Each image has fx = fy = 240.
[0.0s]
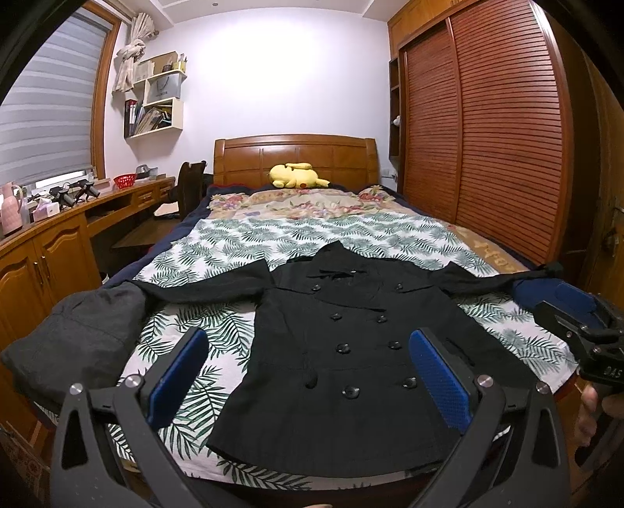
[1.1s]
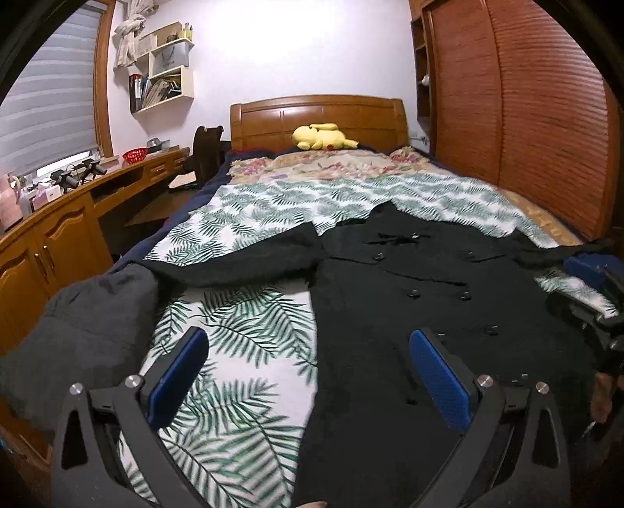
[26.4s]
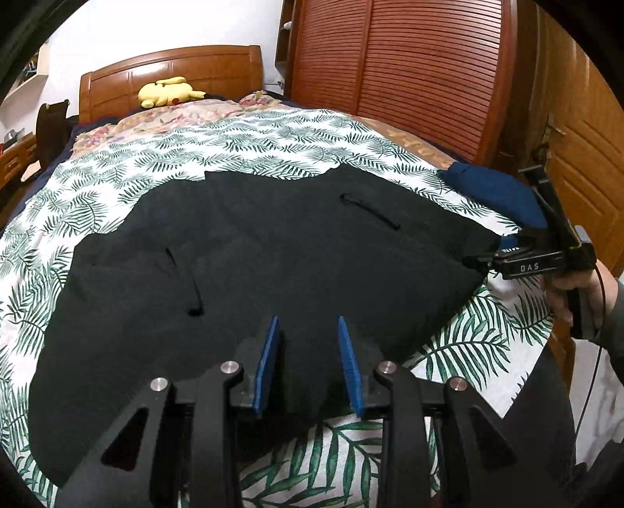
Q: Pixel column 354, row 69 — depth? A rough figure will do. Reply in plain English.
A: It's 36 in away.
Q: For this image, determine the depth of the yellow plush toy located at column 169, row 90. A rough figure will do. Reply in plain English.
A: Approximately 41 in.
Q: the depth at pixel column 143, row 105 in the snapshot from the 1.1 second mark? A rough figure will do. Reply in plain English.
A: Roughly 52 in from the viewpoint.
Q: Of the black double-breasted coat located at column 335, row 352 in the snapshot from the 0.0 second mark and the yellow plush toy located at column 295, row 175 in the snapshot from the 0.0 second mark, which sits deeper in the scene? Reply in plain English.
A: The yellow plush toy sits farther back.
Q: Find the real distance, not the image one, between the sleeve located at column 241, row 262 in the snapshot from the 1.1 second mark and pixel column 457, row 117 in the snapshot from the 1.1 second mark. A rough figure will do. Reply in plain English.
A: Straight line: 63 in.
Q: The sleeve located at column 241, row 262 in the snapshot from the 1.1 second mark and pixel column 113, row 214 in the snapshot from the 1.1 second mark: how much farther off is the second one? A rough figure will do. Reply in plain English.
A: Pixel column 113, row 214 in the snapshot from the 1.1 second mark is farther by 22 in.
